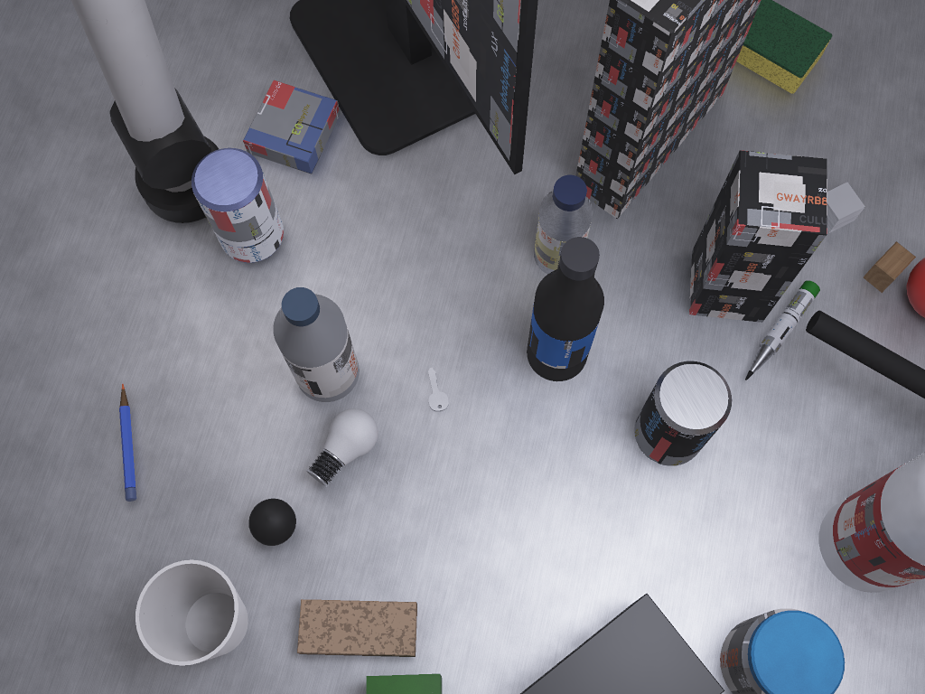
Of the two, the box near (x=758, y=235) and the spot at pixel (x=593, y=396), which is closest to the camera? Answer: box near (x=758, y=235)
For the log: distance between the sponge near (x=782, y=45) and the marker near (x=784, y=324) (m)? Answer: 0.311
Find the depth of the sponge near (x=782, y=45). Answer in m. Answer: 1.105
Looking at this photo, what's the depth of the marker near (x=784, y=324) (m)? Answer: 1.019
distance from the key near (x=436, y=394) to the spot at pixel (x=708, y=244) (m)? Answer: 0.294
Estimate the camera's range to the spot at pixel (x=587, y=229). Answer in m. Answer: 0.981
